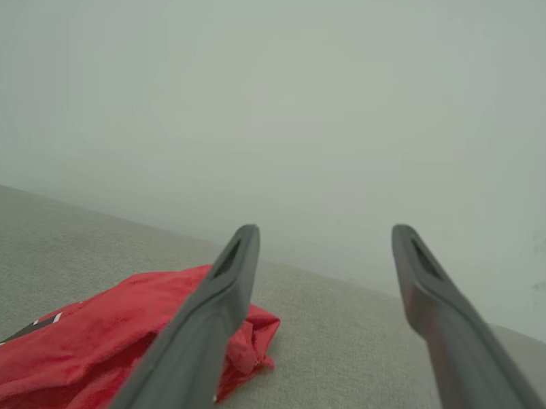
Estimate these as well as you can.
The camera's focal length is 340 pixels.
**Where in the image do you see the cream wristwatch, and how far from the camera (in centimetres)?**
I can't find the cream wristwatch in this picture.

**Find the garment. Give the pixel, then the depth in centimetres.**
(92,355), 20.5 cm

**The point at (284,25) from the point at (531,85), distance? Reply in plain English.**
I'd say 42.2 cm.

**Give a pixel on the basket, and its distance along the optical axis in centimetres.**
This photo doesn't show any basket.

